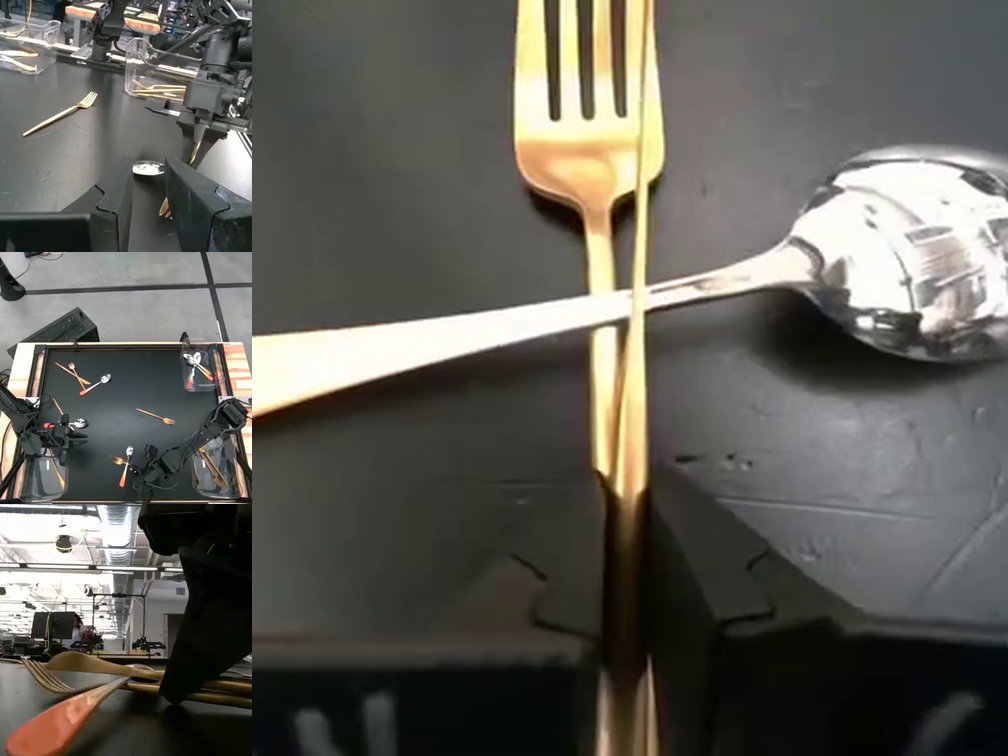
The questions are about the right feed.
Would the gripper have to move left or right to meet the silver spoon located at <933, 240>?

Right.

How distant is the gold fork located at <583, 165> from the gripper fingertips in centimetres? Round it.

6 cm.

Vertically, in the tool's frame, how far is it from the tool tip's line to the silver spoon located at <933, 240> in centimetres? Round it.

4 cm up.

